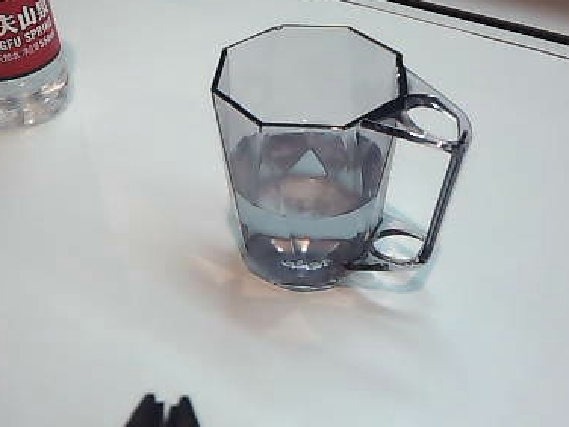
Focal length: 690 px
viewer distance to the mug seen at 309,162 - 26.9 centimetres
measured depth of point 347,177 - 27.9 centimetres
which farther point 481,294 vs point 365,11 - point 365,11
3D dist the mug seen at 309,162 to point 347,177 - 1.9 centimetres
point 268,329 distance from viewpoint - 31.6 centimetres
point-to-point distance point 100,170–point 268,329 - 14.8 centimetres
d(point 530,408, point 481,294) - 5.7 centimetres
